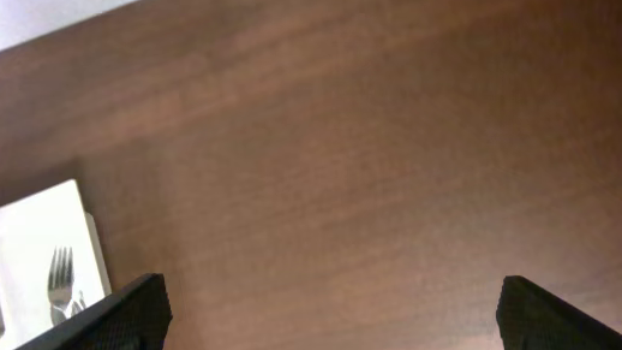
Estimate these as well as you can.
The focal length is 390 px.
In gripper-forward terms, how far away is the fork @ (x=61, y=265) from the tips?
The forward offset of the fork @ (x=61, y=265) from the gripper's fingertips along the gripper's pointing direction is 20.7 cm.

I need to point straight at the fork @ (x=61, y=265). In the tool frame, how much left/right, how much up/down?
The sideways and vertical offset from the gripper's axis to the fork @ (x=61, y=265) is 24.9 cm to the left and 17.3 cm down.

